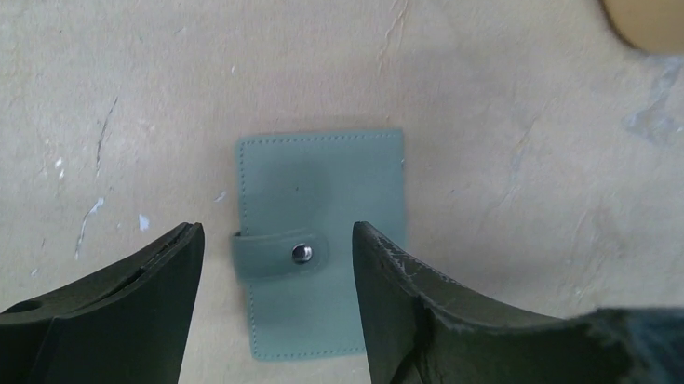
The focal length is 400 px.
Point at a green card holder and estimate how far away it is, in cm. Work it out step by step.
Location: (319, 178)
Endpoints: (316, 133), (321, 357)
Size in the image = sqrt((321 - 316)**2 + (357 - 133)**2) = 224 px
Actual size ~ 10.4 cm
Distance from the camera = focal length * actual size / size in the image = 400 * 10.4 / 224 = 18.6 cm
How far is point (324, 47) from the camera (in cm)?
18.7
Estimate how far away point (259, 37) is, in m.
0.182
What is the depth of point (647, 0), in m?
0.179
